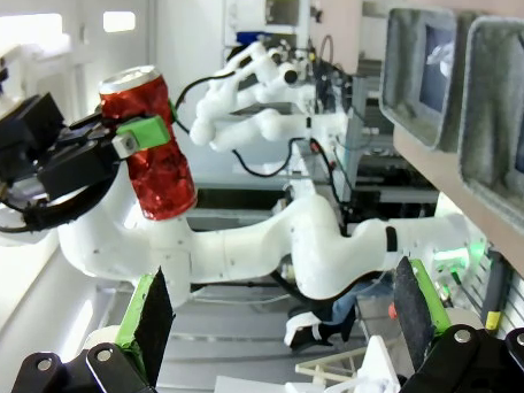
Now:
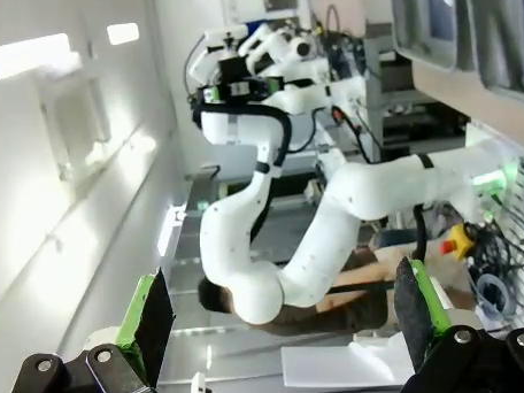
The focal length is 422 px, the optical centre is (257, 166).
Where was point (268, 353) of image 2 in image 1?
[209, 366]
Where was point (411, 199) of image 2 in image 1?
[367, 266]
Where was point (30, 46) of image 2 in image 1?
[21, 22]
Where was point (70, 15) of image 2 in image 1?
out of view
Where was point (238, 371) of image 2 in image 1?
[176, 380]
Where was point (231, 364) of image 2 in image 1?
[171, 372]
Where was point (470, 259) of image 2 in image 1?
hidden
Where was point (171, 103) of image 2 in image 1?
hidden
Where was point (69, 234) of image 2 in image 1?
hidden
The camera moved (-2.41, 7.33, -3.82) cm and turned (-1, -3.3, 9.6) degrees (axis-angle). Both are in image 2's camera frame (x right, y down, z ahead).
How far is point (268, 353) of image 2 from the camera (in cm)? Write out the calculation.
Same point in image 1: (209, 366)
Lens distortion: too large to triangulate
Depth by eye ≈ 350.9 cm
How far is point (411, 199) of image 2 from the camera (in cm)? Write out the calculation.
Same point in image 1: (367, 266)
Lens distortion: too large to triangulate
Depth by eye ≈ 85.2 cm
